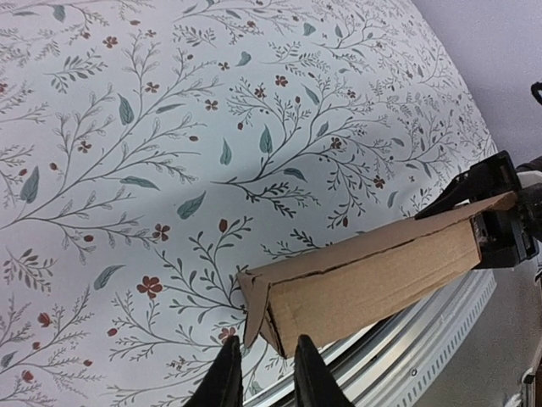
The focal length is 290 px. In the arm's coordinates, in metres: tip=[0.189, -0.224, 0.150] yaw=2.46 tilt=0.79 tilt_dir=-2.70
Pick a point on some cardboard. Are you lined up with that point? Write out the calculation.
Cardboard: pixel (334, 290)
Where the gripper would land if lowered straight down: (196, 304)
Gap right in the image ≈ 0.061 m
Gap up in the image ≈ 0.017 m
Image right, in the arm's axes = (cos(yaw), sin(yaw)) = (cos(2.46), sin(2.46)) = (-0.777, 0.630)
Image up, in the arm's axes = (-sin(yaw), cos(yaw)) = (-0.630, -0.777)
Move = gap right × image right + gap up × image up = 0.061 × (-0.777, 0.630) + 0.017 × (-0.630, -0.777) = (-0.058, 0.025) m
Goal = tip + move = (0.189, -0.224) + (-0.058, 0.025) = (0.131, -0.199) m
Distance to move = √((-0.058)² + 0.025²) = 0.063 m
Lined up (within 0.02 m)? 0.063 ≥ 0.02, so no
